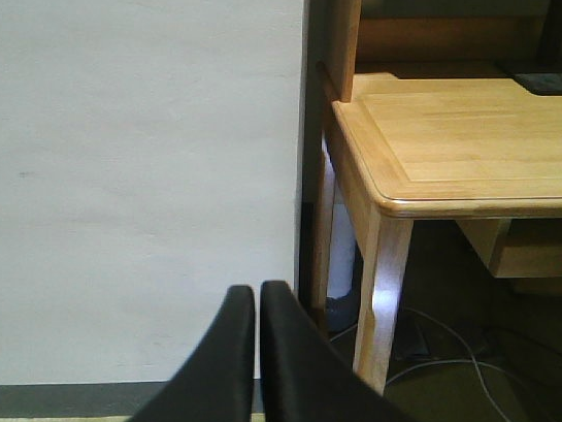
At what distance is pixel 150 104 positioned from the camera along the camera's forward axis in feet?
2.531

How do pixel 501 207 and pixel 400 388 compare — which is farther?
pixel 400 388

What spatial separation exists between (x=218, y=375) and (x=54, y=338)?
42.08 inches

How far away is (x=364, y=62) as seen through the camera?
977mm

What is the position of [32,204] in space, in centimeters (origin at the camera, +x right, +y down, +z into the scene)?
(-42.3, -1.0, 85.2)

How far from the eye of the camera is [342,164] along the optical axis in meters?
0.744

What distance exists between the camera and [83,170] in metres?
0.825

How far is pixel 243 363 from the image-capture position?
84mm

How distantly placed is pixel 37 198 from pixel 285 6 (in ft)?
1.686

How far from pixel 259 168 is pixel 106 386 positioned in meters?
0.617

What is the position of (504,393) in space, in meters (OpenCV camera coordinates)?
(0.525, 0.429, 1.257)

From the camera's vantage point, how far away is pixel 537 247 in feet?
1.972

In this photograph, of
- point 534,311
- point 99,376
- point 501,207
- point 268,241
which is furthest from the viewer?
point 534,311

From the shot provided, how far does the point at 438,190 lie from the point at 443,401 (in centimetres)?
83.4

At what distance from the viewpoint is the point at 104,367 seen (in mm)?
1076

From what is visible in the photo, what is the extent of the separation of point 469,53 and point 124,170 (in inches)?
26.73

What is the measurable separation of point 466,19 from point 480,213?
1.807 ft

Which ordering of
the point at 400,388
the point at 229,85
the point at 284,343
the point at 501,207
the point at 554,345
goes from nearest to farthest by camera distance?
1. the point at 284,343
2. the point at 501,207
3. the point at 229,85
4. the point at 400,388
5. the point at 554,345

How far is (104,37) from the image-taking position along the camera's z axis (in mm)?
712

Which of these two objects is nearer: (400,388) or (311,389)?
(311,389)

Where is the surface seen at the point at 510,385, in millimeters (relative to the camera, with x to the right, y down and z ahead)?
(549, 416, 1279)

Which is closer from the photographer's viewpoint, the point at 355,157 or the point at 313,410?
the point at 313,410

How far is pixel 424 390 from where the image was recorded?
125.6 cm
